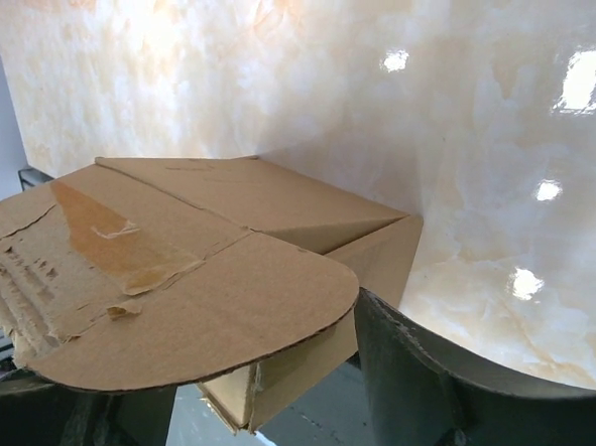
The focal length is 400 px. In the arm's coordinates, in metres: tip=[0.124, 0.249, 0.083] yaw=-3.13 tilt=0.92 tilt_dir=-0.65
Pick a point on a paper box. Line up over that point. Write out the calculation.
Paper box: at (262, 216)
Spot straight below the gripper: (379, 249)
Gap right in the picture ≈ 0.003 m
Gap up in the picture ≈ 0.035 m
Picture right, in the arm's axes = (cos(yaw), sin(yaw)) = (cos(-3.13), sin(-3.13)) = (-1.000, -0.012)
Picture up, in the arm's axes = (-sin(yaw), cos(yaw)) = (0.012, -1.000)
Move = gap right * picture right + gap up * picture up = 0.003 * (-1.000, -0.012) + 0.035 * (0.012, -1.000) = (-0.003, -0.035) m
New position = tip + move = (0.124, 0.249) + (-0.003, -0.035) = (0.121, 0.214) m
Length of the move = sqrt((-0.003)^2 + (-0.035)^2) = 0.035 m
Lined up already (within 0.02 m)? 0.035 >= 0.02, so no
